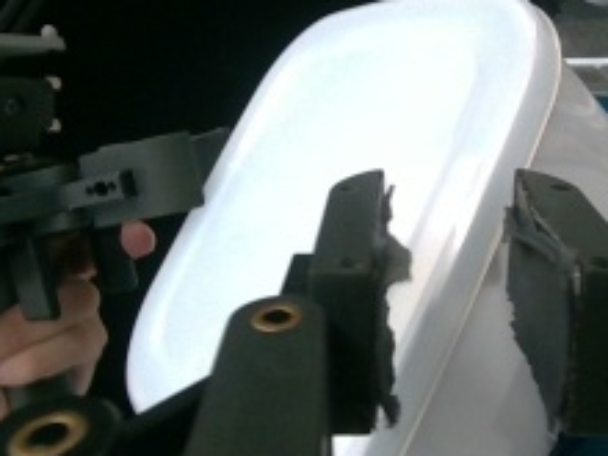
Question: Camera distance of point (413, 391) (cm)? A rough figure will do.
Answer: approx. 11 centimetres

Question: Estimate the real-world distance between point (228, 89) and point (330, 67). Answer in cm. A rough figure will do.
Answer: approx. 102 centimetres

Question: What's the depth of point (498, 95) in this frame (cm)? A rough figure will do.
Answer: approx. 12 centimetres

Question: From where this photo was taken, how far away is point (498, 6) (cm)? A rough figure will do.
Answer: approx. 13 centimetres

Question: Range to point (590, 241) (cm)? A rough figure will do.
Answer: approx. 7 centimetres

